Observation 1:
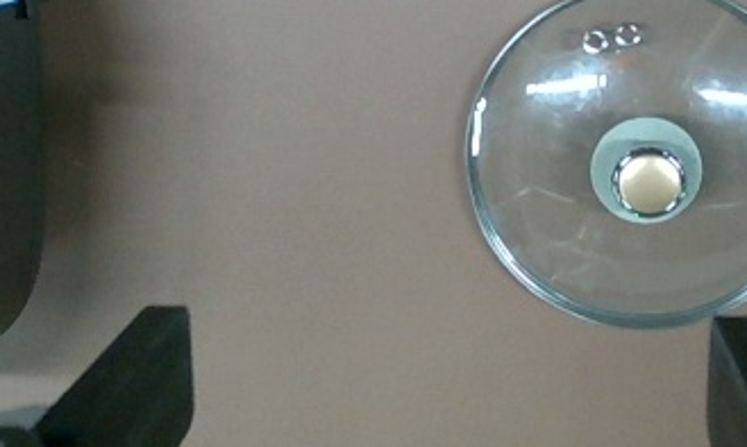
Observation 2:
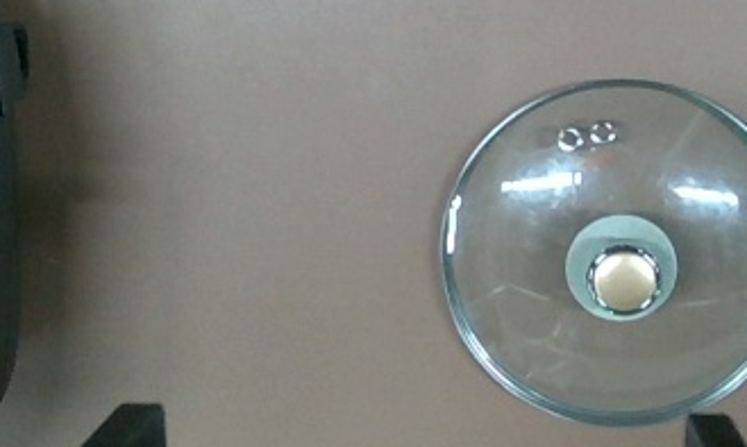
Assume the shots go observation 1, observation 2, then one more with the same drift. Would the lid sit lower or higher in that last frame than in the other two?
lower
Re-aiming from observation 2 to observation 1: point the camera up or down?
down
